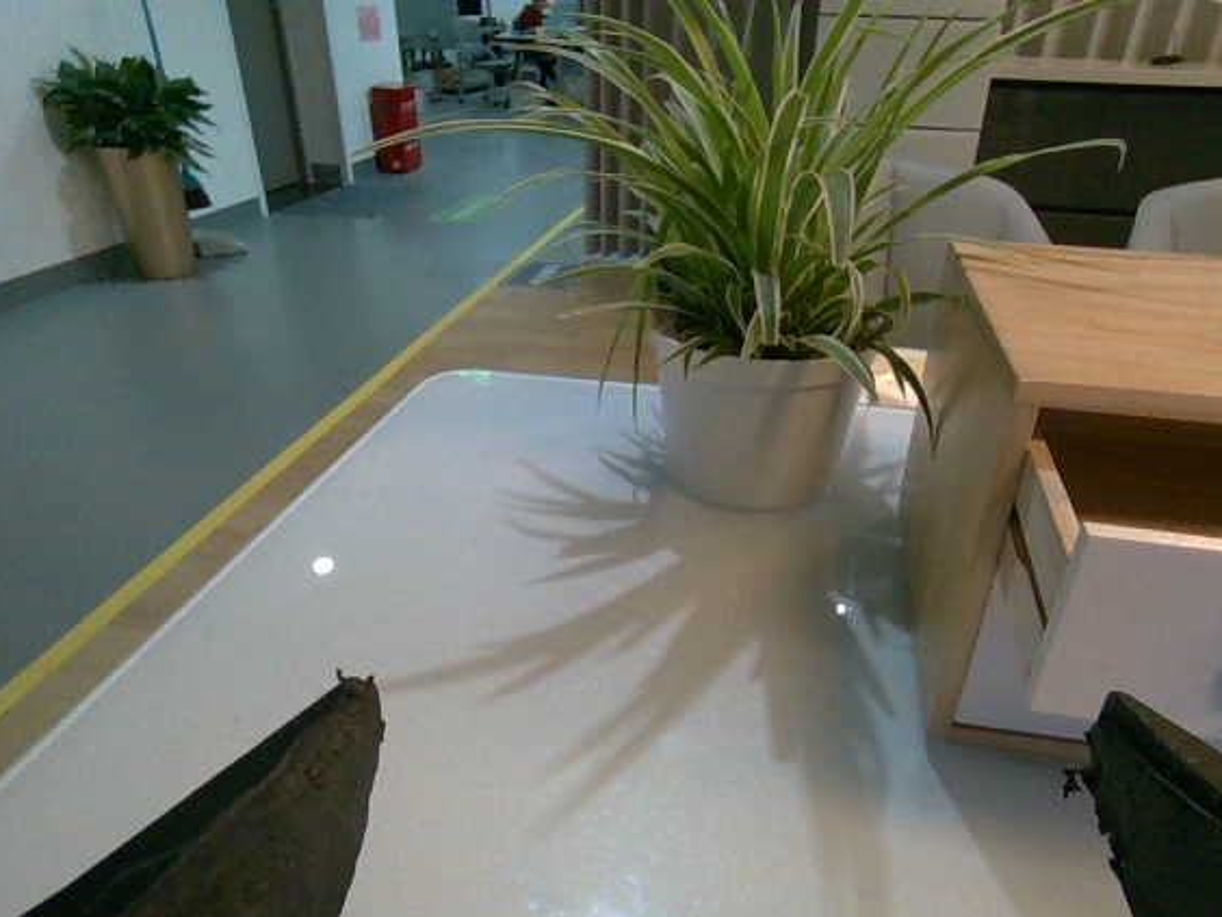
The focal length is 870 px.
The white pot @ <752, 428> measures 14 cm across.
